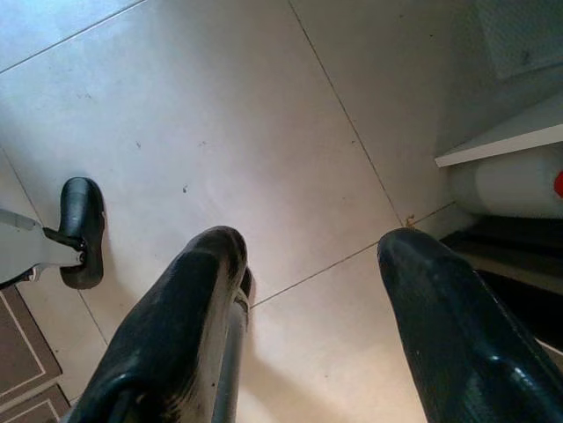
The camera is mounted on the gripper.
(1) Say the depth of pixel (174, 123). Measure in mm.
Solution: 631 millimeters
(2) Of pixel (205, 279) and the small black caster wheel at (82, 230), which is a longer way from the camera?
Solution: the small black caster wheel at (82, 230)
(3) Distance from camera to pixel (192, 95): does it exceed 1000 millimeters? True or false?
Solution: false
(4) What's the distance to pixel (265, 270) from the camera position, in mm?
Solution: 658 millimeters
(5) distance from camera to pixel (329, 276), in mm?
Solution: 668 millimeters
